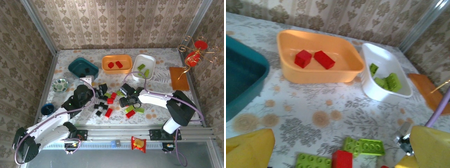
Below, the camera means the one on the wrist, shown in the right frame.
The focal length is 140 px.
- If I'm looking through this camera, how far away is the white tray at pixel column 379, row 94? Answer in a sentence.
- Judging by eye, the white tray at pixel column 379, row 94 is 39.7 centimeters from the camera.
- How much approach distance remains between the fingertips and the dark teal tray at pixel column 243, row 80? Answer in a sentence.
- Along where the gripper points, the separation between its tips and the dark teal tray at pixel column 243, row 80 is 20.0 centimeters.
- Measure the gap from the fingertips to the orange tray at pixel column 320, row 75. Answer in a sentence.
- The orange tray at pixel column 320, row 75 sits 25.8 centimeters from the gripper's fingertips.
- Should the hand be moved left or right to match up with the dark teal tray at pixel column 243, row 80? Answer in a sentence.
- Aligning the TCP with the dark teal tray at pixel column 243, row 80 requires a shift to the left.
